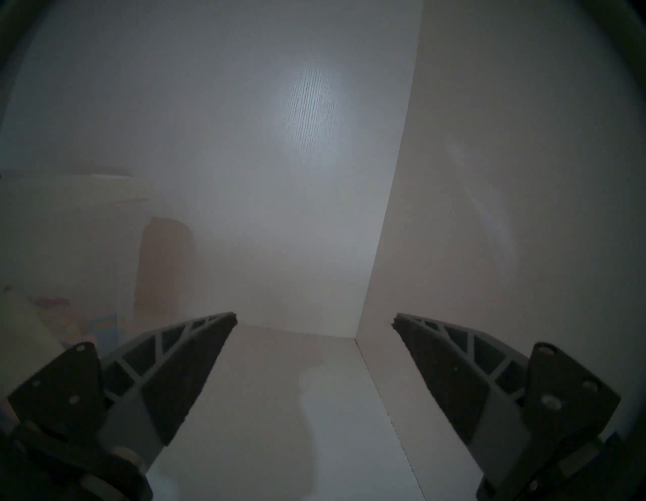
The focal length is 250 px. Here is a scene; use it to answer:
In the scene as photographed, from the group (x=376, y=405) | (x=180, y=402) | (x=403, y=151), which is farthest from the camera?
(x=403, y=151)

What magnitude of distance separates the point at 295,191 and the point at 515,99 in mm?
343

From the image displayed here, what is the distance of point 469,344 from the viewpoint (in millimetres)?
75

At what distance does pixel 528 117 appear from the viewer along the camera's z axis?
169 mm

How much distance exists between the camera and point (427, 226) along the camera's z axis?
31.6 centimetres

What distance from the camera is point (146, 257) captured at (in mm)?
443

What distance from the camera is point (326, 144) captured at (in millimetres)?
433

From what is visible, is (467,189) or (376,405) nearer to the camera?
(467,189)

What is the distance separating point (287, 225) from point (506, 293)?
1.168 ft

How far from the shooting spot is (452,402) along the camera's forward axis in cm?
6.8

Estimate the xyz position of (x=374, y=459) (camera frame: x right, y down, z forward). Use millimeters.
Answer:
(60, 233, 234)

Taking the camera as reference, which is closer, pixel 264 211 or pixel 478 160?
pixel 478 160

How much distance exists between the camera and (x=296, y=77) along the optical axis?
406mm

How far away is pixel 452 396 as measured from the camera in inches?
2.72

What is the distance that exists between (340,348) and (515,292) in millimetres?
358

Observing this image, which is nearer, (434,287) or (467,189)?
(467,189)

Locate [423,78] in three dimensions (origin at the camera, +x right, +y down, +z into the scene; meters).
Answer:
(0.176, -0.284, 0.375)

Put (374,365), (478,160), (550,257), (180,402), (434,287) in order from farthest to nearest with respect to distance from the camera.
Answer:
(374,365) > (434,287) > (478,160) > (550,257) > (180,402)

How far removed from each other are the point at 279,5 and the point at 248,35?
3.30 inches

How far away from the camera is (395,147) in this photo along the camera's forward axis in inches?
17.46

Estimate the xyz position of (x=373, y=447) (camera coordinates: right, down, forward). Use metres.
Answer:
(0.062, 0.232, 0.254)

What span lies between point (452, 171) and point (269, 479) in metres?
0.375

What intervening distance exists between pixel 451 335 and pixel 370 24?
1.783 feet
